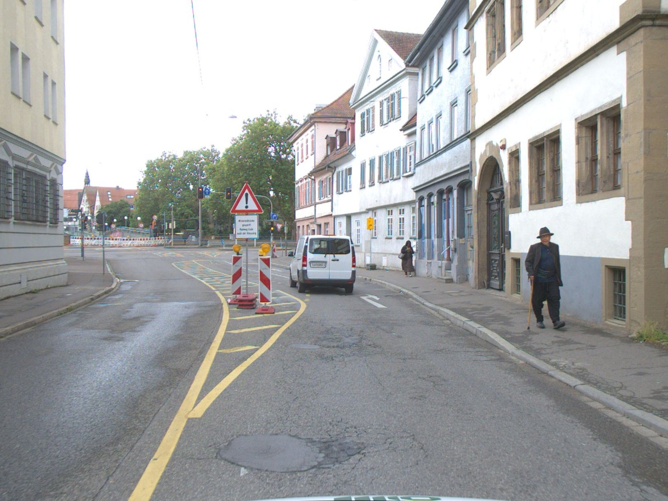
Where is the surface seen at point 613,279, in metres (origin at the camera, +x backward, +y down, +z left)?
(-11.07, 0.45, -4.64)

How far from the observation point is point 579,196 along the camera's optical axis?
12.6m

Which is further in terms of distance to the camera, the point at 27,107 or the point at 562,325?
the point at 27,107

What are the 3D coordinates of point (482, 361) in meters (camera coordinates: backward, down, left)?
(-9.43, 1.49, -2.09)

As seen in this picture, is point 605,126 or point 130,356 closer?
point 130,356

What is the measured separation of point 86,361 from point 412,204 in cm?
2744

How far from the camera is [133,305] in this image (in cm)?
1865

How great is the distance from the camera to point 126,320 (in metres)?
14.7

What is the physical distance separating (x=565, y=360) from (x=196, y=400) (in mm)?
5006

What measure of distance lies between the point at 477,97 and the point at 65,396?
1623cm

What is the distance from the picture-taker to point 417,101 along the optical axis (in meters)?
35.4

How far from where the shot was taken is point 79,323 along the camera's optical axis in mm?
14287

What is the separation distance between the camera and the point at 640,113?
33.6 ft

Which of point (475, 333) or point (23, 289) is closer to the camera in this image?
point (475, 333)

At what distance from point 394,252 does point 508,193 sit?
818 inches

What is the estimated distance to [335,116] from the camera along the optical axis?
55980mm

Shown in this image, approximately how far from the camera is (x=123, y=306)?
18.5 metres

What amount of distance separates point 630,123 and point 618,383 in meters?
5.16

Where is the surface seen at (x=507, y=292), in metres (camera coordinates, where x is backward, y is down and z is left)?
(-17.58, 1.05, -4.56)

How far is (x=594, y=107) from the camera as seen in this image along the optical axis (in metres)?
11.9

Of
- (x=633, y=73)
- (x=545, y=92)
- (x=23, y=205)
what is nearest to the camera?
(x=633, y=73)

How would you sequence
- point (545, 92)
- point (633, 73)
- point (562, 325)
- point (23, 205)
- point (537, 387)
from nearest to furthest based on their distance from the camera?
1. point (537, 387)
2. point (633, 73)
3. point (562, 325)
4. point (545, 92)
5. point (23, 205)

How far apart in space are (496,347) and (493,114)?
9402 millimetres
